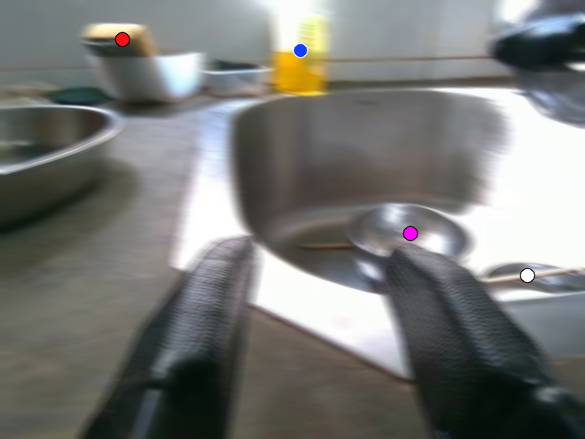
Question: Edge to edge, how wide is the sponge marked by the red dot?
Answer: About 3.3 cm across.

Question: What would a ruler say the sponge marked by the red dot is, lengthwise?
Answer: It's about 7.4 cm long.

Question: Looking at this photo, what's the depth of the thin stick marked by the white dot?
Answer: Somewhere near 42.5 cm.

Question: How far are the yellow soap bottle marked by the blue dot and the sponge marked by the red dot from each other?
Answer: roughly 21.4 cm

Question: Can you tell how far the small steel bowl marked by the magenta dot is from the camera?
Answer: Looks like 48.3 cm.

